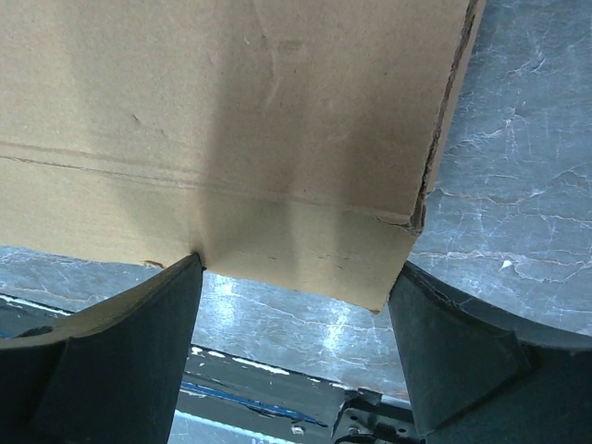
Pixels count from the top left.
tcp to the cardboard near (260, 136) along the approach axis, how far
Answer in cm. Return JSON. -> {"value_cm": 0.6}
